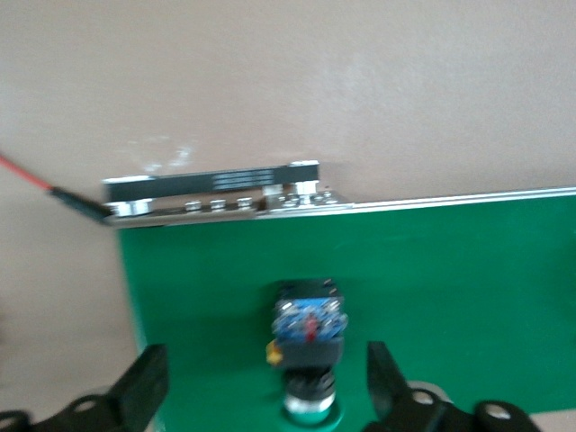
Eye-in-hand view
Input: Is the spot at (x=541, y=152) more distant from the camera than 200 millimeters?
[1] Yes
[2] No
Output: 1
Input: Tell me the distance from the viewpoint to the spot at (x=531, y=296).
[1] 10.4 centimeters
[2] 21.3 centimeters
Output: 2
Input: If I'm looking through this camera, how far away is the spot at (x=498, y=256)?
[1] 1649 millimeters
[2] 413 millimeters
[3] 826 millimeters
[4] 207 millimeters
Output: 4
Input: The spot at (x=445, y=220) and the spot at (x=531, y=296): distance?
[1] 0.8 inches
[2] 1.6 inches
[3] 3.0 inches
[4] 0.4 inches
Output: 3
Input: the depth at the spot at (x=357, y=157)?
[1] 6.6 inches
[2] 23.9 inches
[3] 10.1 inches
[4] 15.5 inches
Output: 3
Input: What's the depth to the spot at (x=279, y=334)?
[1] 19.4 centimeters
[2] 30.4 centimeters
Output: 1
